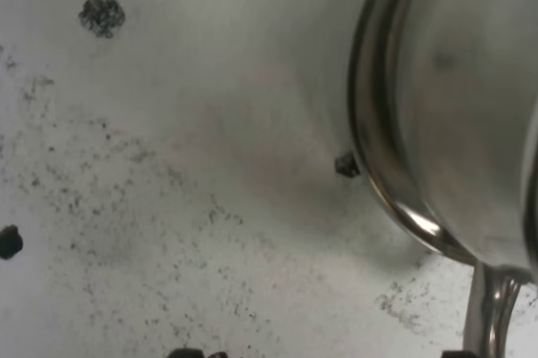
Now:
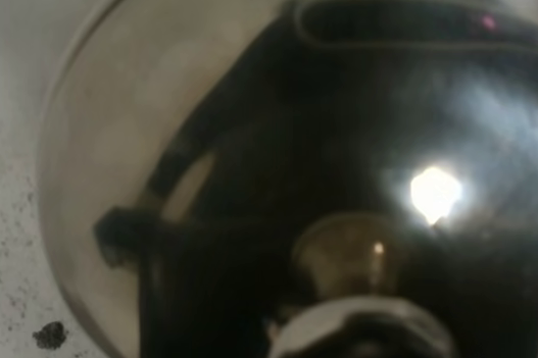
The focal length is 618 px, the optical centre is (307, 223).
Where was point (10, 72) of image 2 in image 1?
[209, 81]
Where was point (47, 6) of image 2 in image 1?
[258, 11]
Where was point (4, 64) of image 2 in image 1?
[204, 72]
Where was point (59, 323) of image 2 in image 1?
[223, 354]
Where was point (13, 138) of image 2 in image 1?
[203, 151]
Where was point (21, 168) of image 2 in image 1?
[207, 184]
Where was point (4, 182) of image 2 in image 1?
[186, 199]
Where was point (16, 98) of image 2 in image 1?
[212, 108]
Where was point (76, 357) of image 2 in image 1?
out of view
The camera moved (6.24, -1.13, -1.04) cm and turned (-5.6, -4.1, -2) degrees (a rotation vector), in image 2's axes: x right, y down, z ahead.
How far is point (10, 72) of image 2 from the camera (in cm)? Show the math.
In image 1: (209, 81)
Lens distortion: small
Corrected for the turn = (209, 81) rotated by (5.6, 4.1, 2) degrees = (258, 15)
Shift in x = 258 - 10 = 248 px
Pixels from centre = 258 - 307 = -49 px
Depth = (focal length × move right - pixels from centre × move ahead) / shift = (618 × 6.24 - (-49) × (-1.04)) / 248 = (3856.32 - 50.96) / 248 = 3805.36 / 248 = 15.3 cm
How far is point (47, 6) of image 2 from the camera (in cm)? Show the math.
In image 1: (258, 11)
Lens distortion: small
Corrected for the turn = (258, 11) rotated by (5.6, 4.1, 2) degrees = (310, -59)
Shift in x = 310 - 47 = 263 px
Pixels from centre = 310 - 307 = 3 px
Depth = (focal length × move right - pixels from centre × move ahead) / shift = (618 × 6.24 - 3 × (-1.04)) / 263 = (3856.32 - (-3.12)) / 263 = 3859.44 / 263 = 14.7 cm
